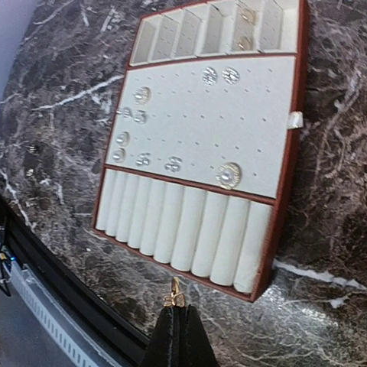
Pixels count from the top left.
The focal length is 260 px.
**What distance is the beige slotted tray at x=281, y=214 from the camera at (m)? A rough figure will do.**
Depth: 0.15 meters.

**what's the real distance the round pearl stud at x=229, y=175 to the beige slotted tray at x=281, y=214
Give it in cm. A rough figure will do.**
Around 4 centimeters.

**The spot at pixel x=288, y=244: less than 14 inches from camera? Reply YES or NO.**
YES

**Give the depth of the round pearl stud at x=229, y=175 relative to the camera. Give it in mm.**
It's roughly 154 millimeters from the lens.

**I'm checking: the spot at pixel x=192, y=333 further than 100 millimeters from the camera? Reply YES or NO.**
NO

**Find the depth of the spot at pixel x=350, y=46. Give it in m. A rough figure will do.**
The spot at pixel x=350, y=46 sits about 0.14 meters away.

